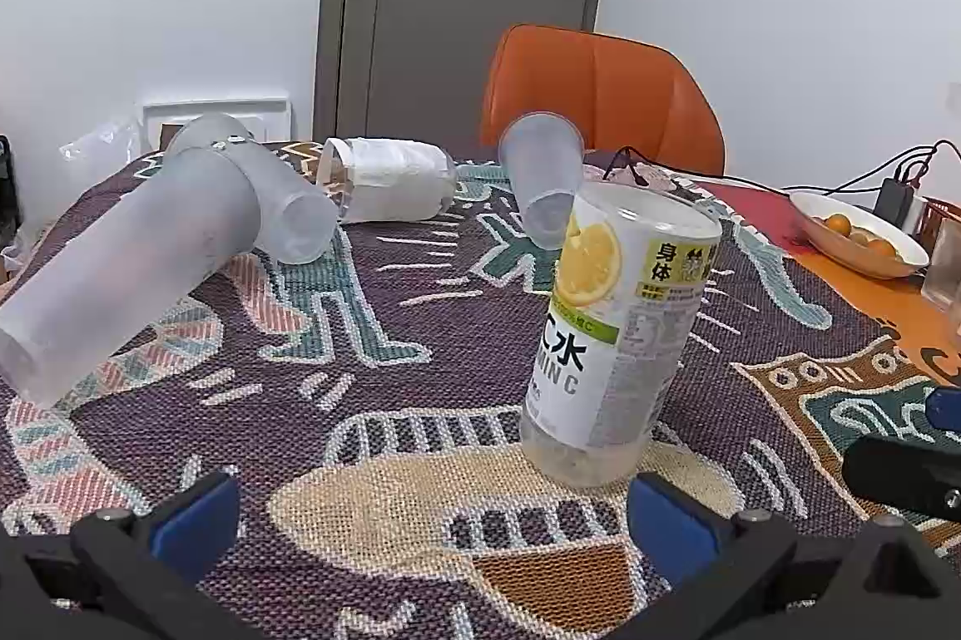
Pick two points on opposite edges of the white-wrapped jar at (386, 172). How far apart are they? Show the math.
Actual size ~ 6.7 cm
Endpoints: (386, 139), (386, 222)
Size in pixels = 222 - 139 = 83 px
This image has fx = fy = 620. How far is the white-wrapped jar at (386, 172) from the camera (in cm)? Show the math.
Distance = focal length * actual size / size in pixels = 620 * 6.7 / 83 = 50.0 cm
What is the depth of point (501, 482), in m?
0.27
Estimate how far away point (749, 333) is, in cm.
41.2
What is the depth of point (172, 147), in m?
0.44
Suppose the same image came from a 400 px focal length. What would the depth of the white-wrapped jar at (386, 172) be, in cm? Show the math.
Distance = focal length * actual size / size in pixels = 400 * 6.7 / 83 = 32.3 cm
